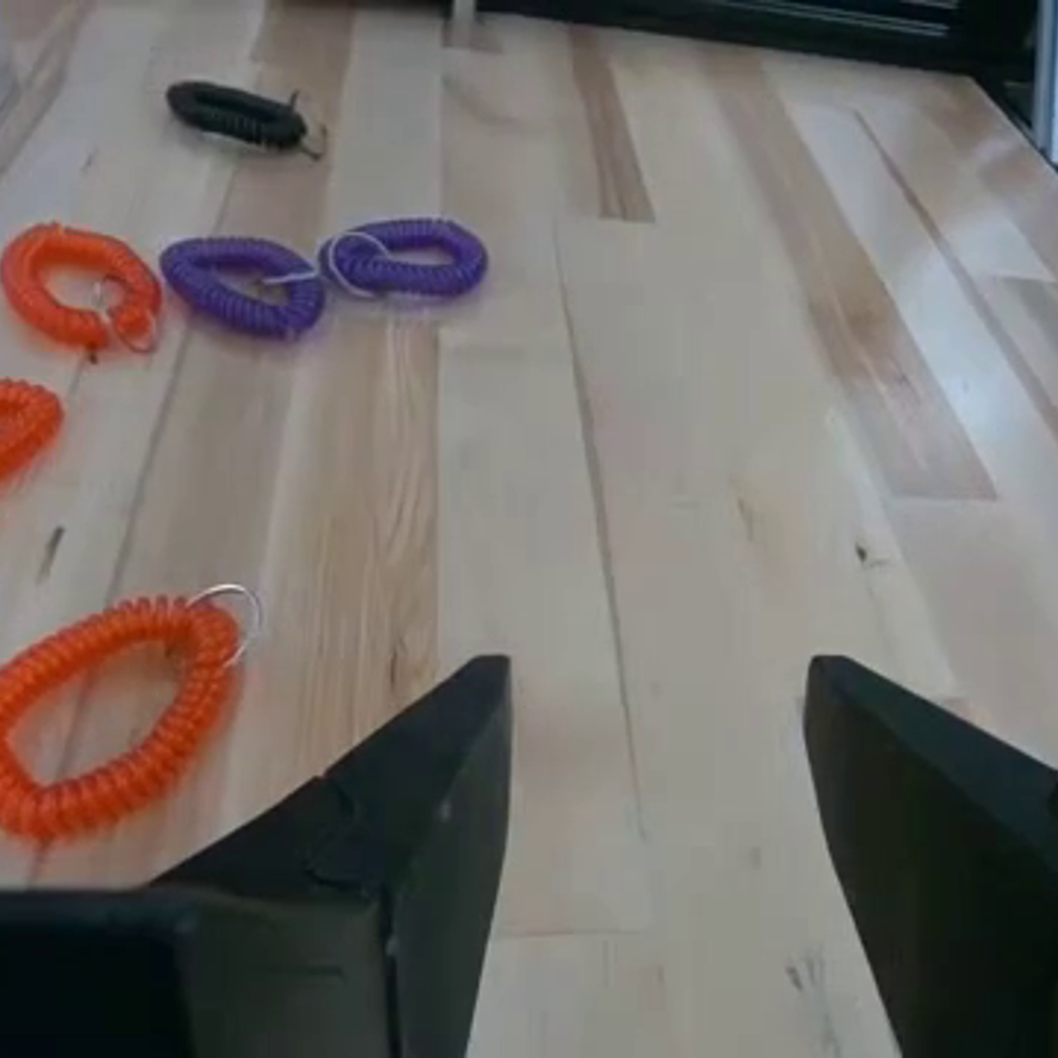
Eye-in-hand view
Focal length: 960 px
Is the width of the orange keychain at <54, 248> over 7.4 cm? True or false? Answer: False
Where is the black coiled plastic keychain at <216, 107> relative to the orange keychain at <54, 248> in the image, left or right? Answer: Right
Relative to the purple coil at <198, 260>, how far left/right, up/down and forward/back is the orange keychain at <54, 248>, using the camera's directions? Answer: Left: 4.4 cm, then up: 0.2 cm, then back: 0.9 cm
